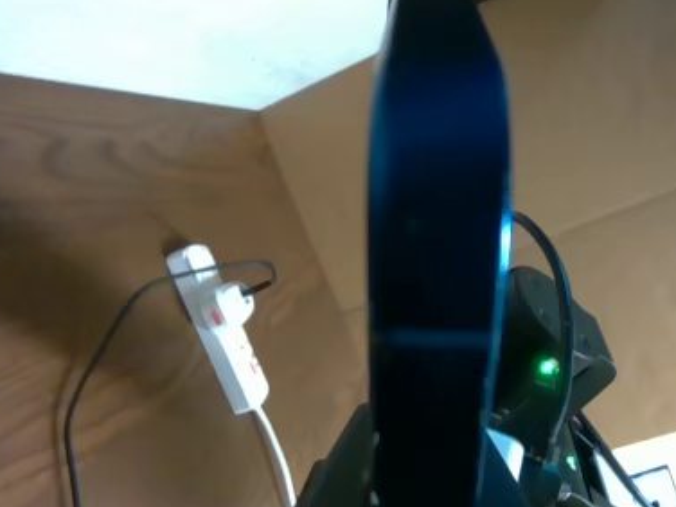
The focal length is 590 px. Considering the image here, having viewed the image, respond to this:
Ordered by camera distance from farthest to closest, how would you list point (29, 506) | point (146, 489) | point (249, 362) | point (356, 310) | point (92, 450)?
point (356, 310)
point (249, 362)
point (146, 489)
point (92, 450)
point (29, 506)

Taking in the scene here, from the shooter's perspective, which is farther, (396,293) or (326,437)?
(326,437)

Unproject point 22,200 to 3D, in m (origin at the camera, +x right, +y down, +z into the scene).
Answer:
(-0.276, -0.048, 0.556)

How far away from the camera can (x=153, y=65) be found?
2.254 feet

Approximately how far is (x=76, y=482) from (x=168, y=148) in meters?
0.439

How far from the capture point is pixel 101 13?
0.522 metres

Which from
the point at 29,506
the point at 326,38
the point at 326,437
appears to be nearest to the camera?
the point at 29,506

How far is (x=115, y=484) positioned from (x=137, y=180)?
33.9 cm

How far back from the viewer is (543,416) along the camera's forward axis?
0.659 feet

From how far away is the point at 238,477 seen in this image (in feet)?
2.246

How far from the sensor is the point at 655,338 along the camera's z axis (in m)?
0.938

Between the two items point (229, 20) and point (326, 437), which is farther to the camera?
point (326, 437)

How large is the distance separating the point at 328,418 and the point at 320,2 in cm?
60.8

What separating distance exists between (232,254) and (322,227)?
0.300m

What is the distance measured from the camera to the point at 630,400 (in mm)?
974

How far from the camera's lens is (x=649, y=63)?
2.816 ft

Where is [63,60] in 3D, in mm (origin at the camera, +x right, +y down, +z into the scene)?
(-265, -190, 601)

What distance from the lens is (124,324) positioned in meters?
0.614

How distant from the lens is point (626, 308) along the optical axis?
0.945m

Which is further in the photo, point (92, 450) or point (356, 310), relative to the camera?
point (356, 310)

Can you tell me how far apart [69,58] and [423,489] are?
2.093 ft

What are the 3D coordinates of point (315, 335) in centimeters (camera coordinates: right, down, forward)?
(-3.4, 13.6, 100.3)

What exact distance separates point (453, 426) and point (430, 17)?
4.4cm
